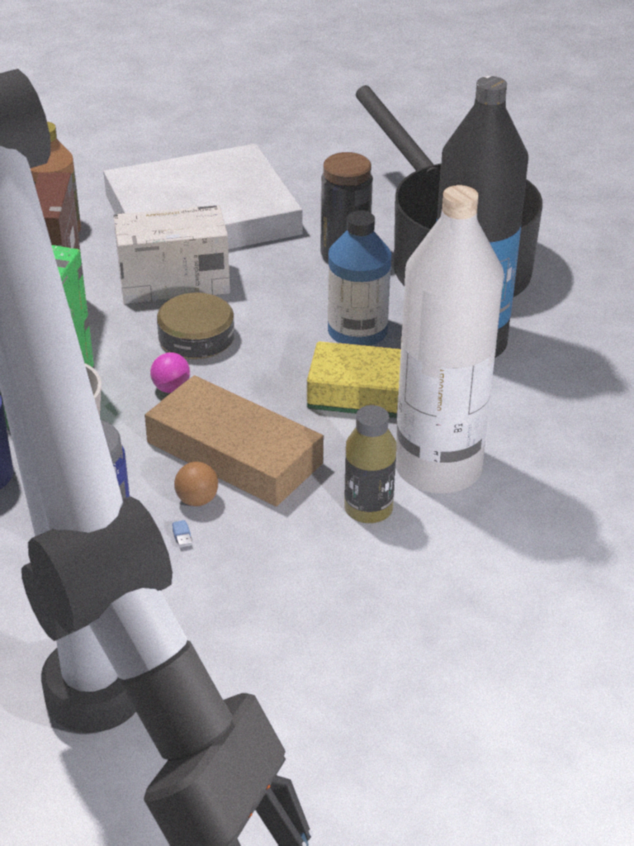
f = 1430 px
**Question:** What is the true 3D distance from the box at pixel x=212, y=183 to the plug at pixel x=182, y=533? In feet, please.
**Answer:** About 1.9 feet.

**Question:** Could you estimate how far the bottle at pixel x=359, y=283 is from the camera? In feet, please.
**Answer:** About 5.0 feet.

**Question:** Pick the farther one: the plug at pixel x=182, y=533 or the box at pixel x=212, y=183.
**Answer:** The box.

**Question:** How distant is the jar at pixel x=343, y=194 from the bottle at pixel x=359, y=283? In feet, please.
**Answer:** About 0.5 feet.

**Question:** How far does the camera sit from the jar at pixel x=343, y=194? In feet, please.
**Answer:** About 5.4 feet.

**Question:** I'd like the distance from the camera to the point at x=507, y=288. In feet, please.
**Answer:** About 5.0 feet.

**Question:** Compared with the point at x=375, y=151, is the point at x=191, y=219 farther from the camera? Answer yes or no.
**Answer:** No.

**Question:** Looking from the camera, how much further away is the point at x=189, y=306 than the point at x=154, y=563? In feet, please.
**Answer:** About 2.3 feet.

